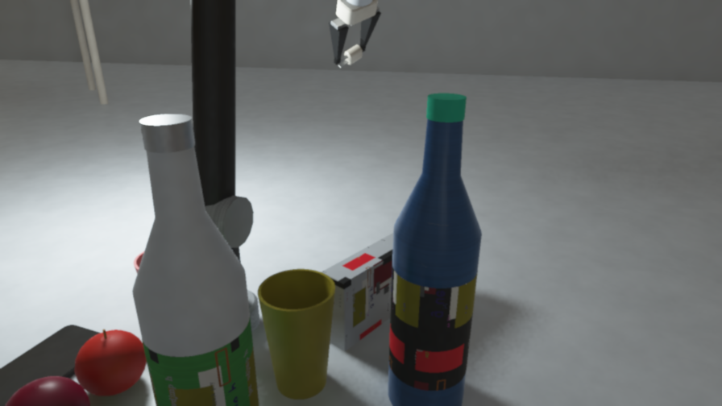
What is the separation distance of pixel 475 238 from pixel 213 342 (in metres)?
0.22

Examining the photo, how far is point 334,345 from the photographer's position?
0.56 metres

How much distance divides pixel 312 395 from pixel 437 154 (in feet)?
0.91

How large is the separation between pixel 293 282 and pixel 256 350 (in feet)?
0.37

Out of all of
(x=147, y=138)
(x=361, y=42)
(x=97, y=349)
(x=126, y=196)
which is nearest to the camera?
(x=147, y=138)

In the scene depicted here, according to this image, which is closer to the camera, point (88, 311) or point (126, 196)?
point (88, 311)

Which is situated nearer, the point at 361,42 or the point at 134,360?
the point at 134,360

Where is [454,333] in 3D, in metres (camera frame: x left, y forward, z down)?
(-0.082, 0.418, 0.115)

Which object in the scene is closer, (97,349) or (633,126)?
(97,349)

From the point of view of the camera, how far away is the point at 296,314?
0.43 meters

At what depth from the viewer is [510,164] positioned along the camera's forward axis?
3.889 ft

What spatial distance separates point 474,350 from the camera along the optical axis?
54.9 centimetres

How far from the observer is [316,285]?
0.49 meters

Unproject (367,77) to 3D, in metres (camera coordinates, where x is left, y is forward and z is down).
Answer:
(-0.032, 2.559, -0.671)

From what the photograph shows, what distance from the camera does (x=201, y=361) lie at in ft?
1.06

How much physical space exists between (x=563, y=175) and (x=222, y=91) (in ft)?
2.89

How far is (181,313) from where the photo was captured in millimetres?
305

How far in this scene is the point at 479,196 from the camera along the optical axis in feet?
3.25

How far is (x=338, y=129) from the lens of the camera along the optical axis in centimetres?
151.0

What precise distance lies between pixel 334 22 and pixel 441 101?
17.85 inches

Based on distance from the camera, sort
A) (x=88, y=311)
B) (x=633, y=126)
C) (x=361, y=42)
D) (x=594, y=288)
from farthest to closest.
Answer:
1. (x=633, y=126)
2. (x=361, y=42)
3. (x=594, y=288)
4. (x=88, y=311)

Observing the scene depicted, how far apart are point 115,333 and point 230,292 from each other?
0.777 feet

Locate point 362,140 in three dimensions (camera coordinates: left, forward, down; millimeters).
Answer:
(-4, 1387, -181)
